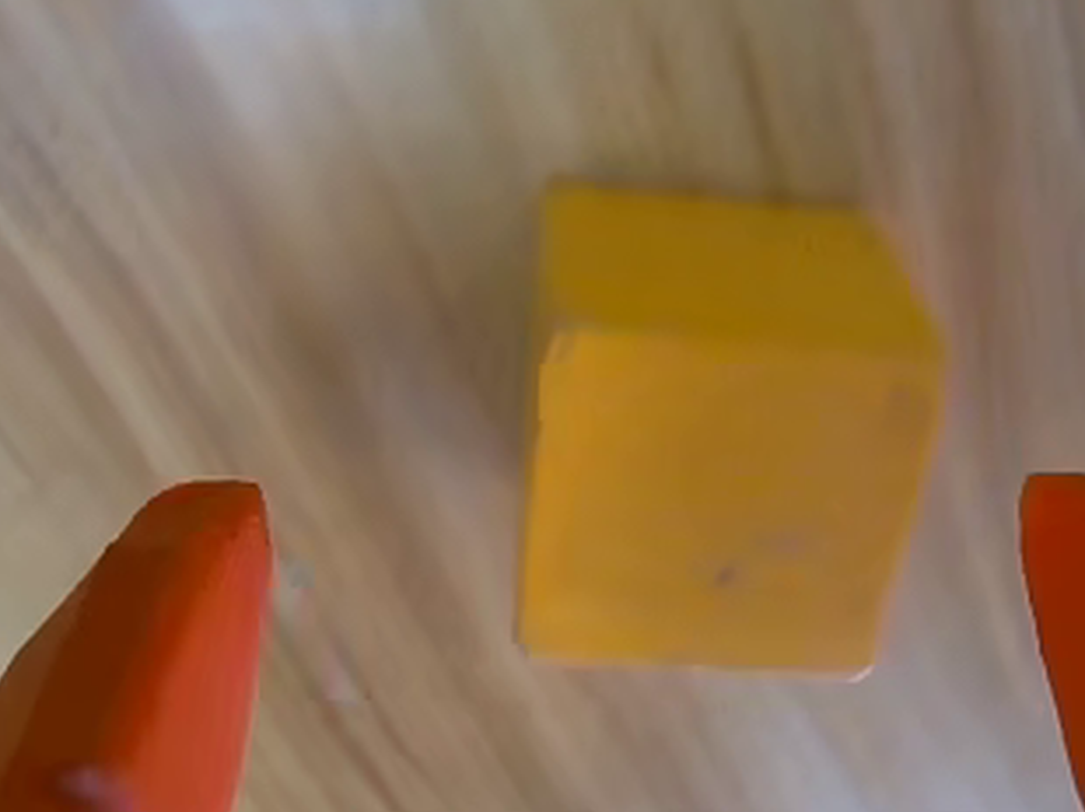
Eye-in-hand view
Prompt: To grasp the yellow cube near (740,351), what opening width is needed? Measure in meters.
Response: Roughly 0.039 m.

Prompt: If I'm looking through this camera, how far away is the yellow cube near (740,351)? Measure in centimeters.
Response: Roughly 13.1 cm.

